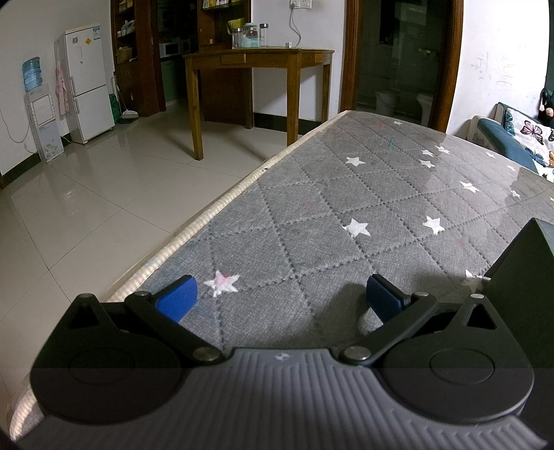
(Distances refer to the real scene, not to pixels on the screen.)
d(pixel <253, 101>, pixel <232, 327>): 2.38 m.
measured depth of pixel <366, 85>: 3.33 m.
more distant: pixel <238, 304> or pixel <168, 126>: Pixel <168, 126>.
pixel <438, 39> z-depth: 2.47 m.
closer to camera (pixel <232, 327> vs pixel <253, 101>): Pixel <232, 327>.
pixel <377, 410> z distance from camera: 0.04 m.
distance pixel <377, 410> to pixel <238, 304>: 0.12 m.
